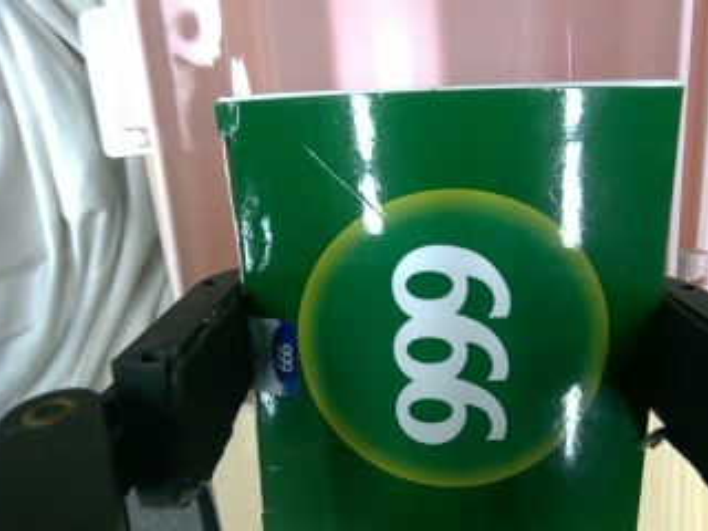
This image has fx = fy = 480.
Query: Which is farther away in this picture, the green carton seen at (x=450, y=321) or the spot at pixel (x=34, y=182)? Answer in a sentence.
Result: The spot at pixel (x=34, y=182) is more distant.
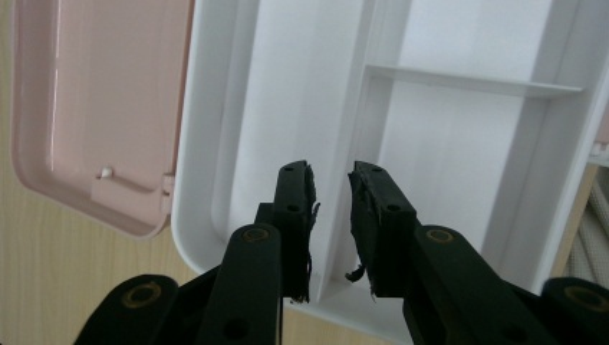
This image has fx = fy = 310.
Query: Which is farther away in this picture, the spot at pixel (x=213, y=135) or the spot at pixel (x=529, y=109)? Answer in a sentence.
Result: The spot at pixel (x=213, y=135) is more distant.
